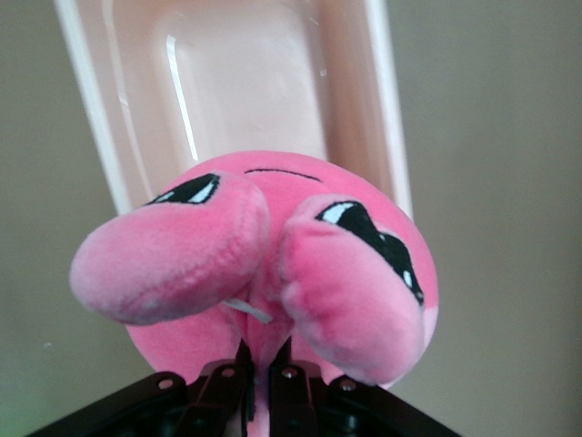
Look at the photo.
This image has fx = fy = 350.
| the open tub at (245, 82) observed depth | 40 centimetres. |
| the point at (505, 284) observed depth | 46 centimetres. |
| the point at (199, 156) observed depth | 41 centimetres. |
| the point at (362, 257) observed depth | 11 centimetres. |
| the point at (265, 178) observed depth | 14 centimetres. |
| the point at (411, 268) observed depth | 12 centimetres. |
